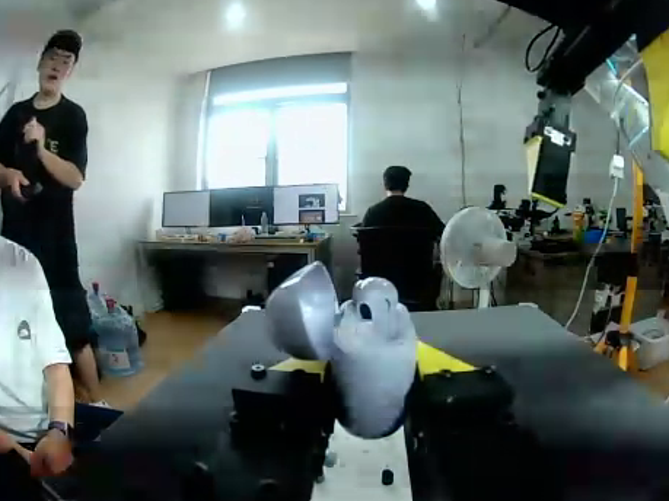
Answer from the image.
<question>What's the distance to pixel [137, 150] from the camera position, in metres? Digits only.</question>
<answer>2.3</answer>
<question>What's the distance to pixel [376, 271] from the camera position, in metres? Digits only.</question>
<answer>1.8</answer>
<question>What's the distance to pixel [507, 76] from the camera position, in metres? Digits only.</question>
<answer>2.4</answer>
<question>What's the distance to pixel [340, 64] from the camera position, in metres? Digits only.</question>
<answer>2.6</answer>
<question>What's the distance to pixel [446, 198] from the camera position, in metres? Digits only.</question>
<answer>2.7</answer>
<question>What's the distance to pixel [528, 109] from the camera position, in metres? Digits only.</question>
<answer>2.4</answer>
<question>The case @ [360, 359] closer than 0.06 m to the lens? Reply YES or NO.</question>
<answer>NO</answer>
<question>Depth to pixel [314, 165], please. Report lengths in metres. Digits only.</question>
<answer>2.9</answer>
